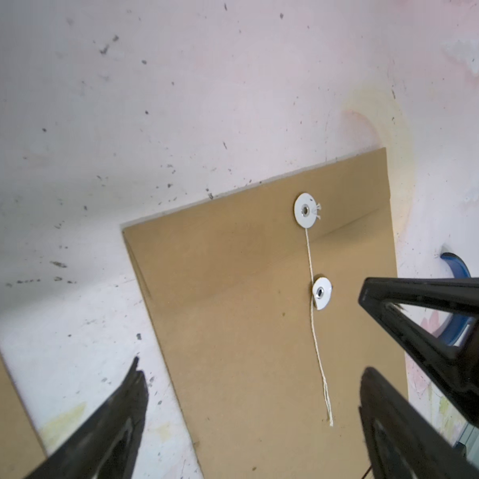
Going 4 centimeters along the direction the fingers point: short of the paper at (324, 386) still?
yes

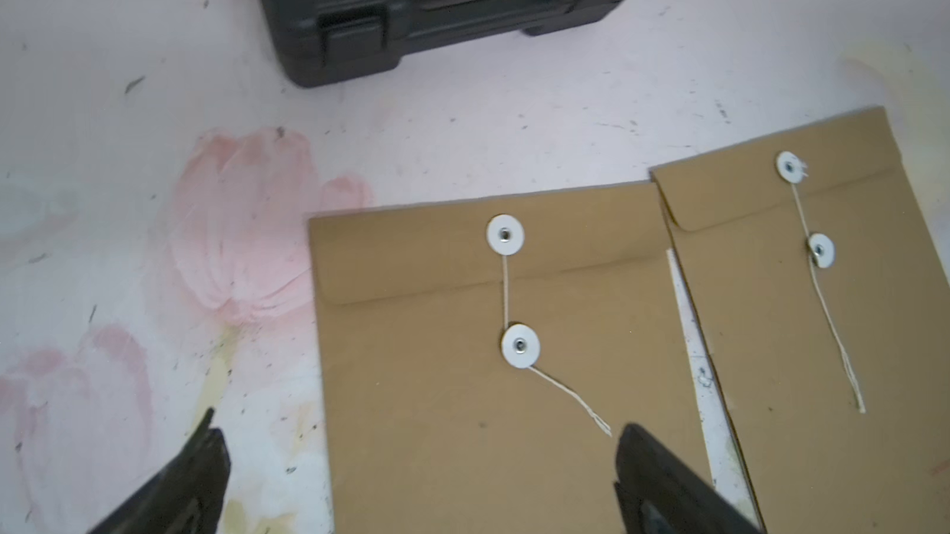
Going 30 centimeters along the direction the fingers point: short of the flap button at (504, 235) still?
no

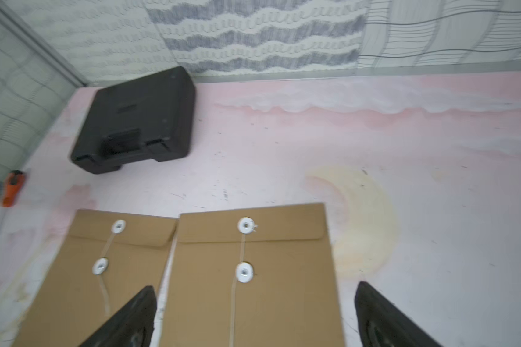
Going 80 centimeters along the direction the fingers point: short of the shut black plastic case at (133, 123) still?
no

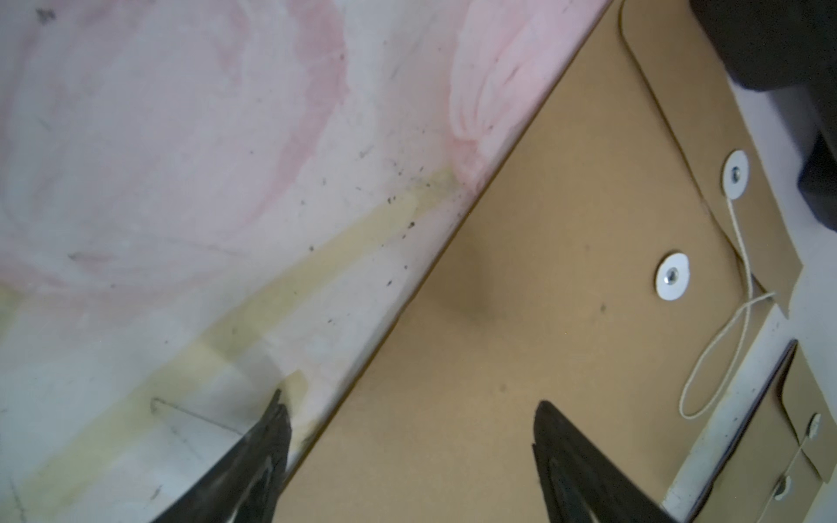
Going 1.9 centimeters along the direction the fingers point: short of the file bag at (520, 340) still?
yes

